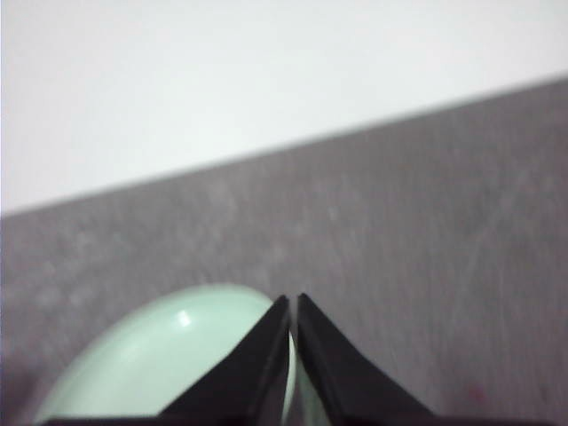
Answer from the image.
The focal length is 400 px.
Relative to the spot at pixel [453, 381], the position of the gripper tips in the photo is higher.
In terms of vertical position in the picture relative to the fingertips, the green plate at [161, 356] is further down.
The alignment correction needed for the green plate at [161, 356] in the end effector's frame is 5in to the left and 7in down.
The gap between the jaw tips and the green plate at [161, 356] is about 11in.
